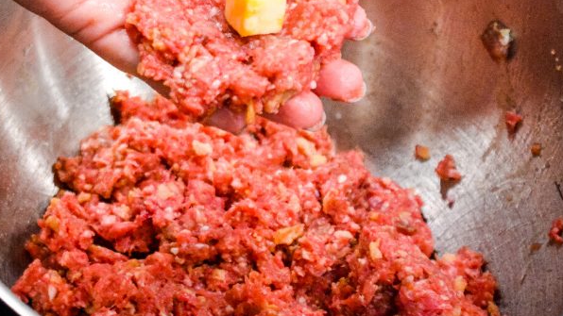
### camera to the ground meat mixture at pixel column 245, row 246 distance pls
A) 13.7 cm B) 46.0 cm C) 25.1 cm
B

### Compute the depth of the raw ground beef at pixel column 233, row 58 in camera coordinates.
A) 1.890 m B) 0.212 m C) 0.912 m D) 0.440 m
D

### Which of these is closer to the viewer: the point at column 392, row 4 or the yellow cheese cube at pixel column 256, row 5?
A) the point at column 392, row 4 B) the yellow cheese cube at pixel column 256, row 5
B

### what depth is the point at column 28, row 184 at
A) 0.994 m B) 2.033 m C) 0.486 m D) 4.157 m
C

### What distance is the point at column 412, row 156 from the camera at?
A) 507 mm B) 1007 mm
A

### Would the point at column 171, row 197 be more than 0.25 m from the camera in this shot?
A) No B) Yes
B

